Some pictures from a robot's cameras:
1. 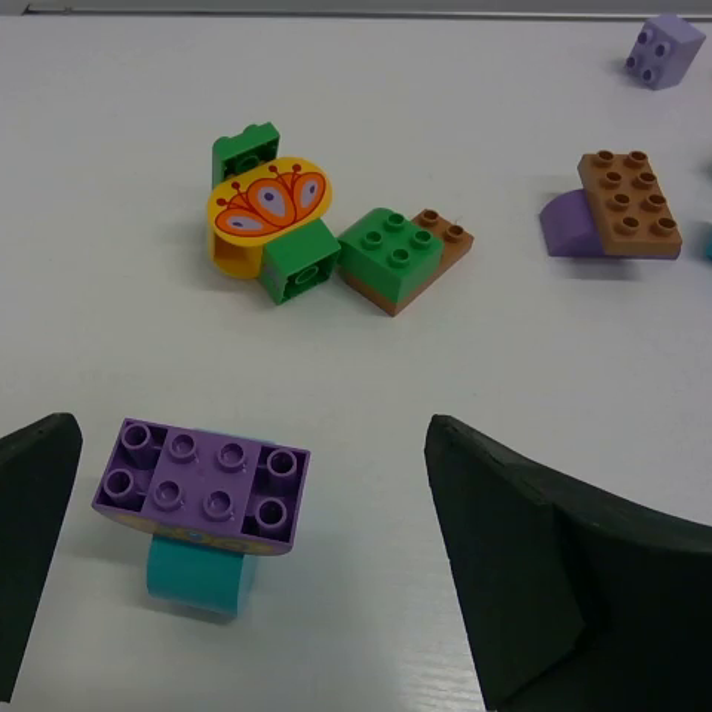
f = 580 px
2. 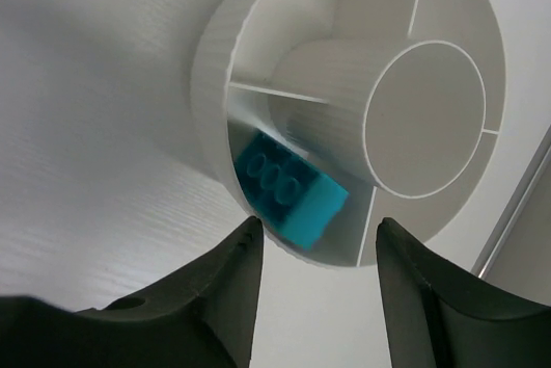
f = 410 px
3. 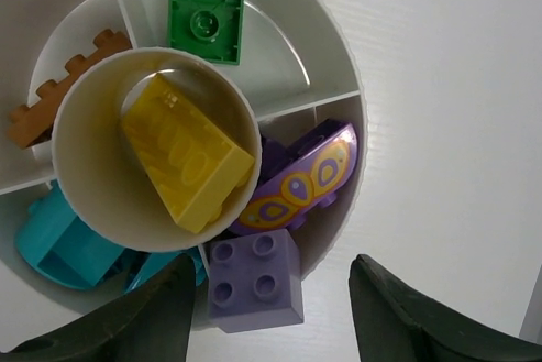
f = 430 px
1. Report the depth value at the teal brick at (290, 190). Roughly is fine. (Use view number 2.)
The teal brick at (290, 190) sits about 19 centimetres away.
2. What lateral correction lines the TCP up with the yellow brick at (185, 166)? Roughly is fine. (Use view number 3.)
Just about 3 centimetres to the left.
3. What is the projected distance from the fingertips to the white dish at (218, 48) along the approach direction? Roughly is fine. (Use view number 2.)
Something like 6 centimetres.
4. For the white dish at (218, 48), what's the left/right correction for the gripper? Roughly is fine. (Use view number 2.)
4 centimetres to the left.
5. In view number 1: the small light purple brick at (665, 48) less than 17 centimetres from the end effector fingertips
No
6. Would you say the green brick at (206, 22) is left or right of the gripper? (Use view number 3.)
Left, that's it.
